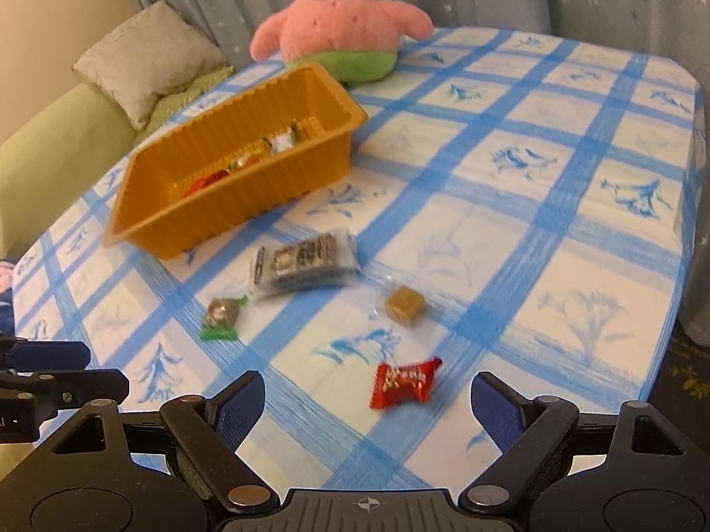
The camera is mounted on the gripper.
Q1. does moving the small packet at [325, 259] to the plush toy mean bringing it closer to the camera or farther from the camera?
[A] closer [B] farther
A1. B

Q2. The candy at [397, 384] is the goal: which vertical direction on screen gets the plush toy there?
[A] down [B] up
A2. A

Q3. Which is it for the plush toy to reach the candy: farther from the camera, or closer to it?
[A] closer [B] farther
A3. A

Q4. To get to the candy, what vertical direction in the photo does the small packet need to move in?
[A] up [B] down
A4. B

